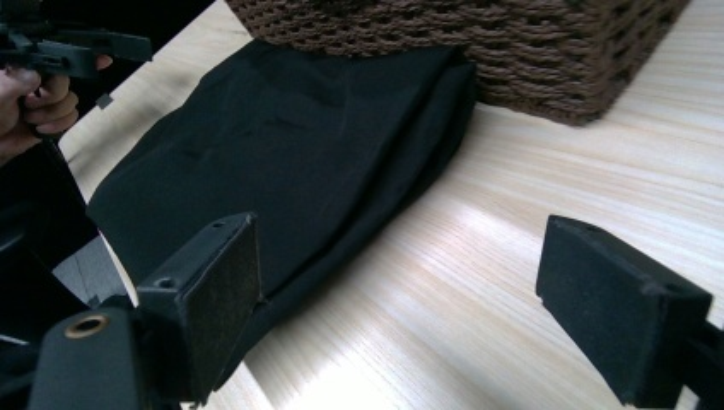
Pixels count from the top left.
Prompt: Based on this photo, what's the distance between the garment near 291,146 and the point at 234,87?
Response: 11.4 centimetres

Prompt: Based on this photo, what's the distance between the point at 622,282 and the basket near 511,43?
Response: 14.7 centimetres

Prompt: Based on this photo, what's the distance between the point at 424,311 and the point at 296,251?
Response: 6.6 centimetres

